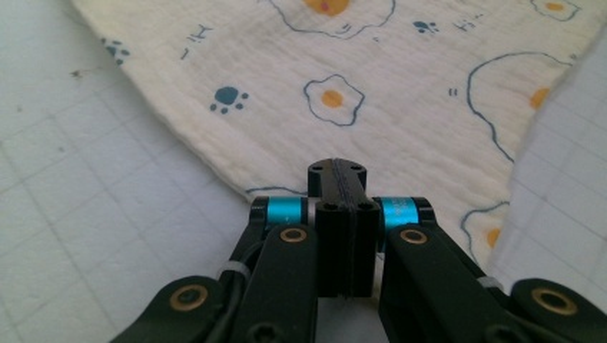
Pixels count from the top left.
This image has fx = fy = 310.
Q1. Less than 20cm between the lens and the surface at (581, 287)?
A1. Yes.

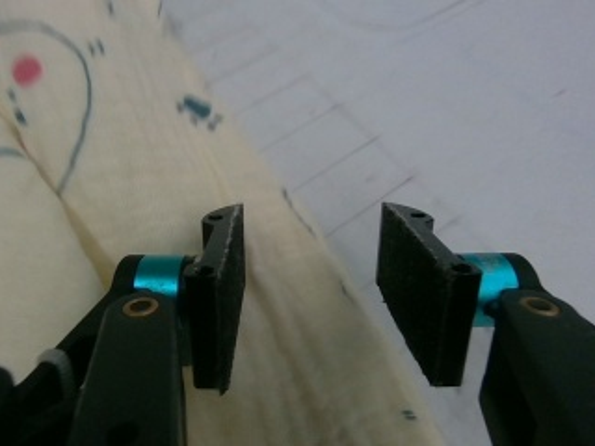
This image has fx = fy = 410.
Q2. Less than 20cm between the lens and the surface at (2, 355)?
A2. Yes.

